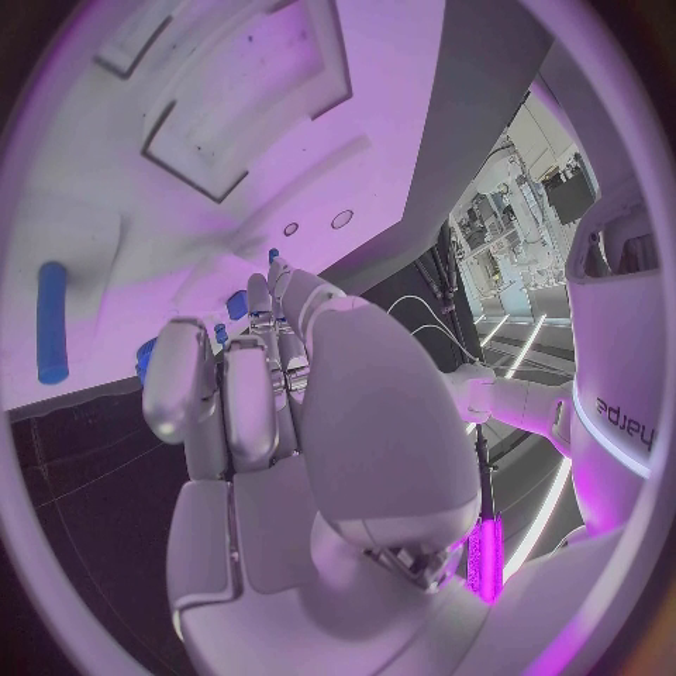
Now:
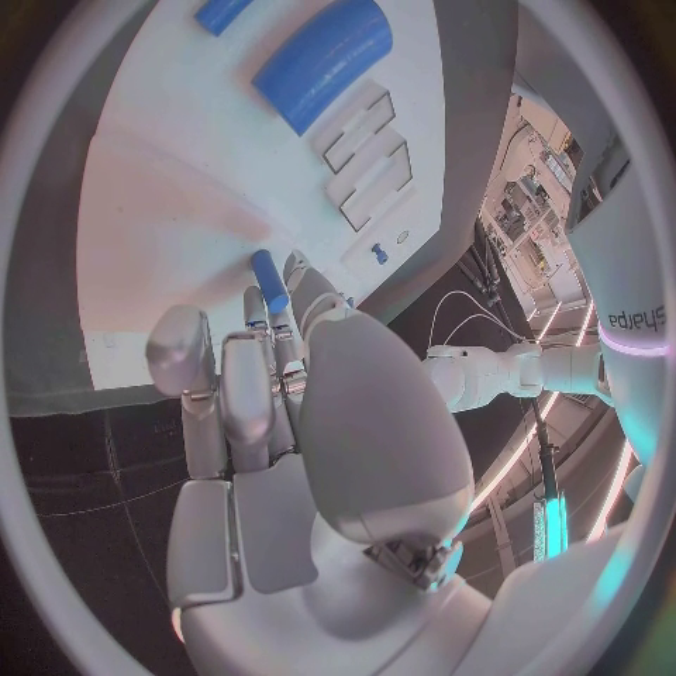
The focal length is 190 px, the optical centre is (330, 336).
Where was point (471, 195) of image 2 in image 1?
[449, 189]
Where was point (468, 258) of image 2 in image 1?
[427, 259]
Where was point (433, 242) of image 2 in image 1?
[390, 235]
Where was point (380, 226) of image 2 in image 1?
[299, 196]
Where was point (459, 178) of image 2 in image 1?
[442, 158]
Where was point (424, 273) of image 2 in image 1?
[375, 268]
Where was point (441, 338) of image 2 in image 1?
hidden
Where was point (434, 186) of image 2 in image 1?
[403, 155]
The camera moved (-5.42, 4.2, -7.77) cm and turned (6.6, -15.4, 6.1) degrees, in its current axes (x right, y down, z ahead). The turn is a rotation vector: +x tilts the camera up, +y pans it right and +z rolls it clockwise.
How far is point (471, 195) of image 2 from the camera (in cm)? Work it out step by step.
Same point in image 1: (449, 189)
Lens distortion: too large to triangulate
Depth by eye: about 26.2 cm
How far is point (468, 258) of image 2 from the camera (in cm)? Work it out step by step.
Same point in image 1: (427, 259)
Lens distortion: too large to triangulate
Depth by eye: about 64.7 cm
